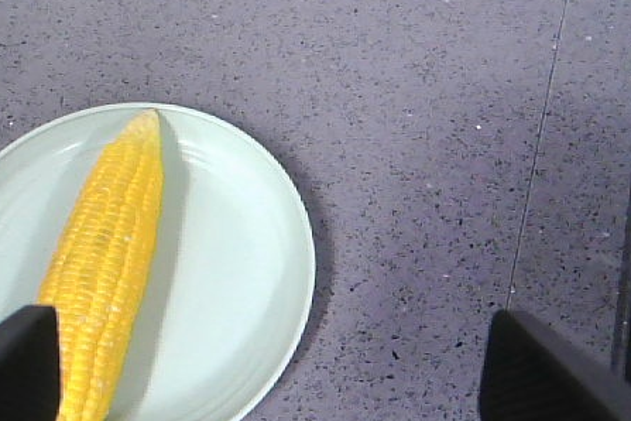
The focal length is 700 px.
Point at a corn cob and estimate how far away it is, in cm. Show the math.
Location: (98, 273)
Endpoints: (48, 268), (142, 295)
Size in the image = √((142 - 48)² + (295 - 268)²) = 98 px
Physical size ≈ 4.5 cm
Depth = focal length × physical size / size in the image = 700 × 4.5 / 98 = 32.1 cm
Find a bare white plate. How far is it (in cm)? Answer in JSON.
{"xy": [223, 315], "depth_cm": 36.0}
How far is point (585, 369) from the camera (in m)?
0.096
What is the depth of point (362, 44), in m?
0.456
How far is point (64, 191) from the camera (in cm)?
39.2
